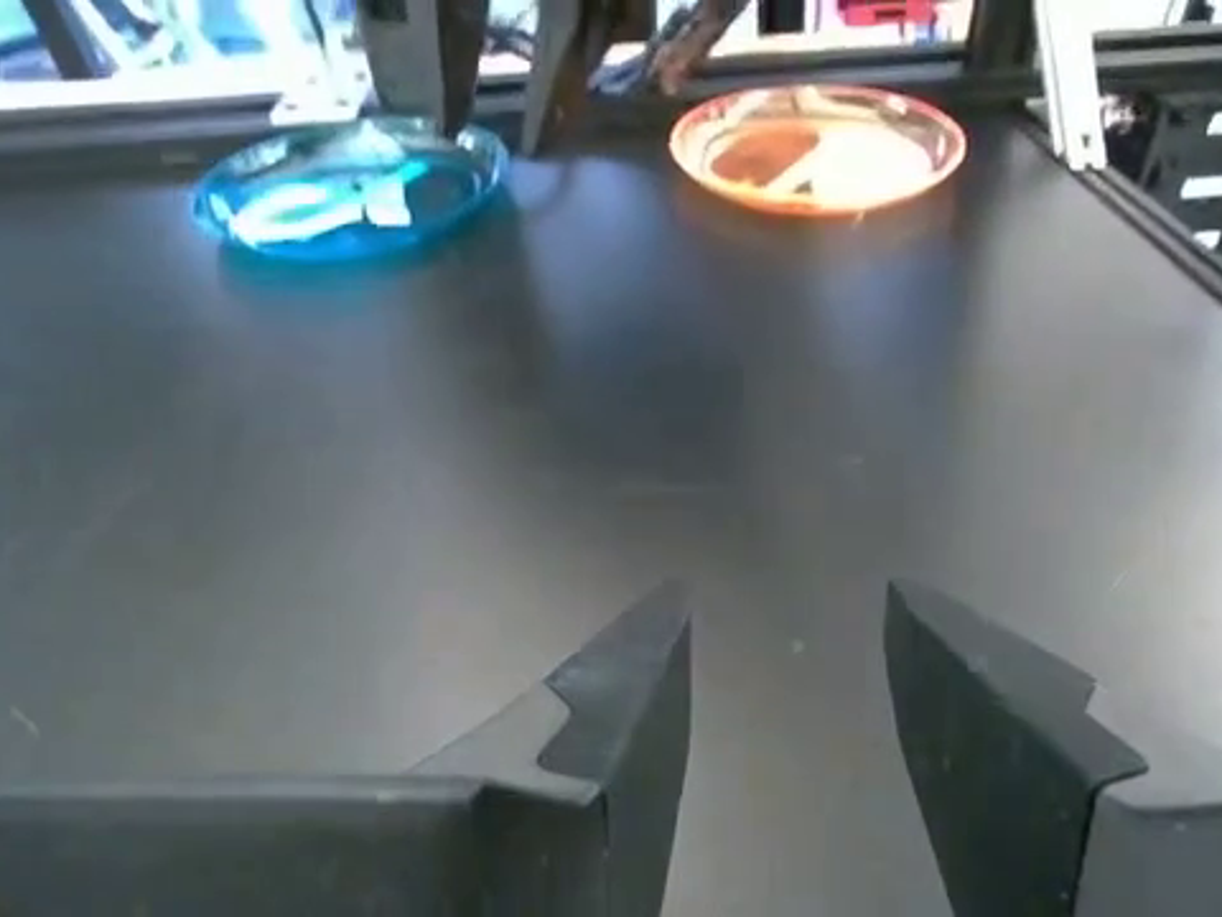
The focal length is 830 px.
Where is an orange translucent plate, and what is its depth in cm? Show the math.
Pixel: (808, 151)
Edges: (670, 150), (966, 150)
Size in pixels = 966 - 670 = 296 px
Real size ≈ 15.6 cm
Distance = focal length · real size / size in pixels = 830 · 15.6 / 296 = 43.7 cm
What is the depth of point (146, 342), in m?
0.337
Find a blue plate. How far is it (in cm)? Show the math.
Pixel: (342, 192)
Edges: (198, 217), (506, 163)
Size in pixels = √((506 - 198)² + (217 - 163)²) = 313 px
Real size ≈ 15.1 cm
Distance = focal length · real size / size in pixels = 830 · 15.1 / 313 = 40.0 cm
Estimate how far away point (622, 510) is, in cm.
26.3
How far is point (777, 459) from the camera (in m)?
0.279
